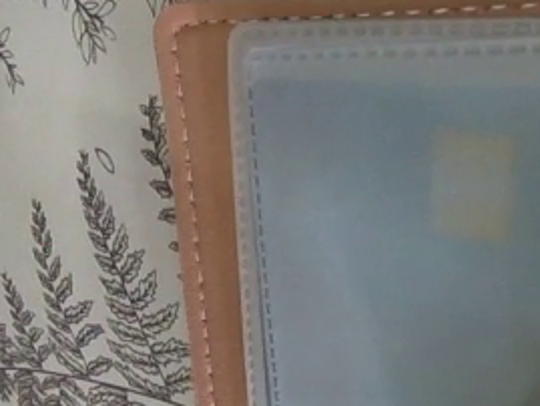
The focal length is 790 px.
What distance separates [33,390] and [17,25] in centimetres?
7.4

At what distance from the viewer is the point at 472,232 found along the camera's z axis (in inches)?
3.28

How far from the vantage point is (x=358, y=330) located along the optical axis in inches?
3.73

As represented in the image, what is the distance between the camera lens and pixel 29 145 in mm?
141

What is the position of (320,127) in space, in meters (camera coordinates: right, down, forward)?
(0.006, -0.009, 0.091)

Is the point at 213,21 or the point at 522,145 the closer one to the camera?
the point at 522,145

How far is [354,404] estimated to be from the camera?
0.098m

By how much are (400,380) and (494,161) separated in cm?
2.9

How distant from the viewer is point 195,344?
0.122 m

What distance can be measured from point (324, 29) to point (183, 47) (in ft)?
0.090

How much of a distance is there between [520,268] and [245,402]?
0.168 feet

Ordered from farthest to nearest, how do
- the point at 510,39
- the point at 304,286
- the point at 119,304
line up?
1. the point at 119,304
2. the point at 304,286
3. the point at 510,39

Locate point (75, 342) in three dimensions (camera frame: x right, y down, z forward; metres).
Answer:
(-0.037, 0.026, 0.146)

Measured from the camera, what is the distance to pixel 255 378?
0.107m

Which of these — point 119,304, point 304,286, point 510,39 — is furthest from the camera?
point 119,304

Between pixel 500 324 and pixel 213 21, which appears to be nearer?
pixel 500 324

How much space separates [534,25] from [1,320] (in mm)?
123

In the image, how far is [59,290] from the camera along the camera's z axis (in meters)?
0.145

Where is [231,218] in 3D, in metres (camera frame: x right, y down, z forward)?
(-0.005, 0.002, 0.108)

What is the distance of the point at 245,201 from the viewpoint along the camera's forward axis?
101 millimetres

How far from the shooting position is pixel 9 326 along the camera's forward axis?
15.9 cm

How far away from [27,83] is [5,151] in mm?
16
